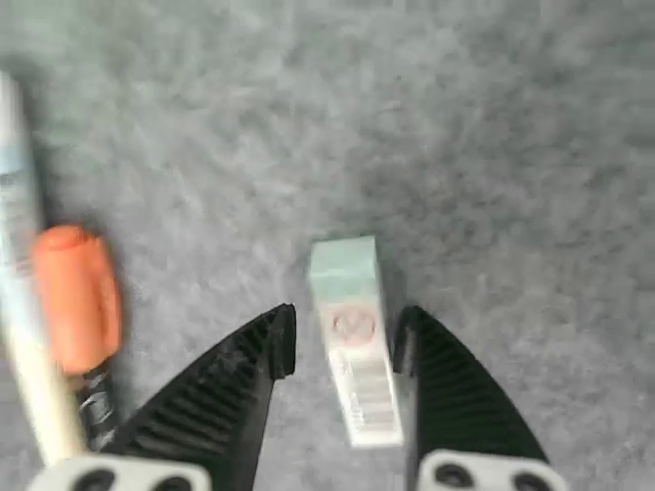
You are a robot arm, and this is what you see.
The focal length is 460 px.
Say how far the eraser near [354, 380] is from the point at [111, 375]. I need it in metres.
0.078 meters

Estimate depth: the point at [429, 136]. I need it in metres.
0.112 meters

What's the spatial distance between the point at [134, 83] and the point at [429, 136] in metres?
0.071 meters

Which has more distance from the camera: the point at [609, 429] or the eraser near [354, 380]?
the point at [609, 429]

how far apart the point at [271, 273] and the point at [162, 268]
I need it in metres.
0.030 meters

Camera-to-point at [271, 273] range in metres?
0.128 meters

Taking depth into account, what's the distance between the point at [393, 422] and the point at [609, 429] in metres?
0.073 meters

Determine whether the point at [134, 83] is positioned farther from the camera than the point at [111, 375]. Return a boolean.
false

